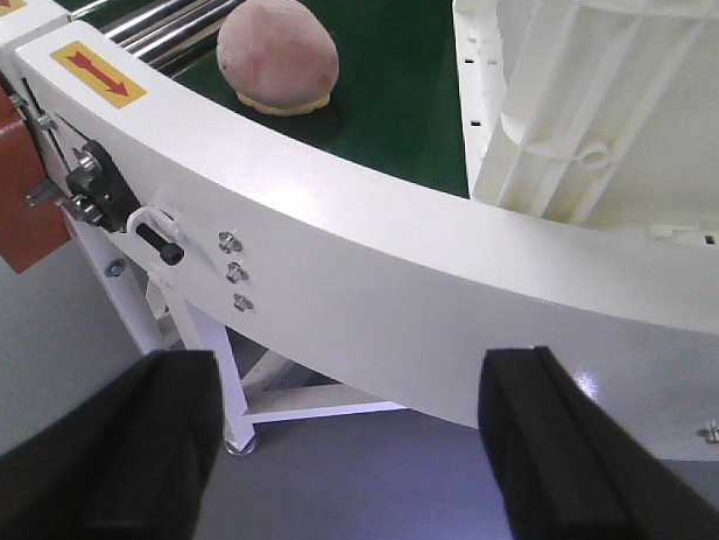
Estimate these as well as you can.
Prompt: Guess how far point (684, 67) is from the lens. Answer in mm. Digits only.
Response: 267

Prompt: Give the depth of point (142, 509) relative to the camera. Answer in mm. Digits only.
Response: 74

Prompt: Find the real distance, not the image one, between point (315, 307) and point (106, 322). Answer in mm. Digits only.
Response: 968

Prompt: Tell me if point (469, 232) is nearer to the camera than 500 millimeters. Write 1 for yes and 0 for no.
Response: 1

Prompt: Would you say point (106, 322) is behind point (698, 416), depth-wise, from the camera's view? Write 1 for yes and 0 for no.
Response: 1

Prompt: Give an estimate of the distance between point (142, 509) and point (513, 198). Answer in mm. Digits only.
Response: 309

Prompt: For this image, determine the depth of point (513, 198). Answer in mm. Digits only.
Response: 349

Prompt: depth of point (315, 307)
Answer in mm. Digits only.
Response: 404

